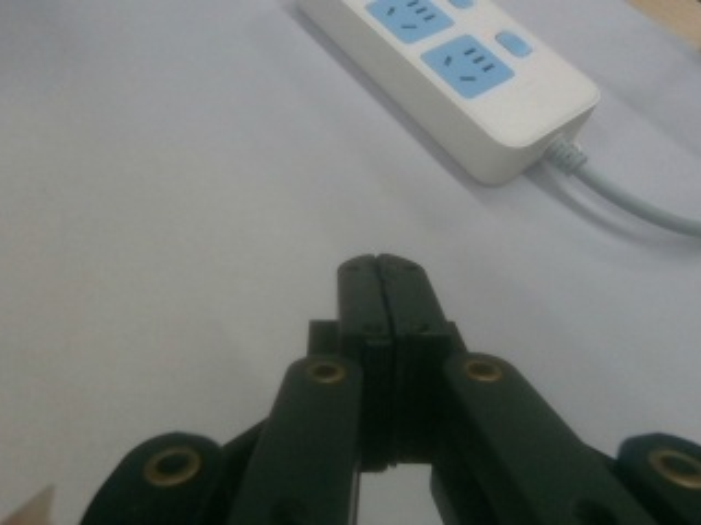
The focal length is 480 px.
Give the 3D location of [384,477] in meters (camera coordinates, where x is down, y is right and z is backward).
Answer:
(0.076, 0.012, -0.167)

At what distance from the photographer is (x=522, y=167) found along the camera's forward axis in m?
0.226

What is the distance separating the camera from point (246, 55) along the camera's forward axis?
0.253 metres

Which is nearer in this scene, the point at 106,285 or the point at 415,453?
the point at 415,453

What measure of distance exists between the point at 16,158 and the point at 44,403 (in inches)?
4.44

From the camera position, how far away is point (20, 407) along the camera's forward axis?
0.160 m

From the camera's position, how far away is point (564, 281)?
215 mm

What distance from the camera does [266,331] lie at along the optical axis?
0.185 meters

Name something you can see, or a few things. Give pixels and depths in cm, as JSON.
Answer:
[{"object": "power strip", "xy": [456, 71], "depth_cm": 22.3}]

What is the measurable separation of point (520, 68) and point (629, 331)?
0.428ft

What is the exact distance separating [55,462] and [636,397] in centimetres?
21.7

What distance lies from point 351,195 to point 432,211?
38mm

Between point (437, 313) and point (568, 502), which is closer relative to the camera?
point (568, 502)

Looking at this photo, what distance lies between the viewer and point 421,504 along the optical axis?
165 mm

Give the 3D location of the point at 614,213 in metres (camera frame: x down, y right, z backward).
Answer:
(-0.024, 0.129, -0.237)

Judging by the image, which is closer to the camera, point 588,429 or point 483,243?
point 588,429

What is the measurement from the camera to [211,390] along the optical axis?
6.77 inches

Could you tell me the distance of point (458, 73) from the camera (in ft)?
0.730
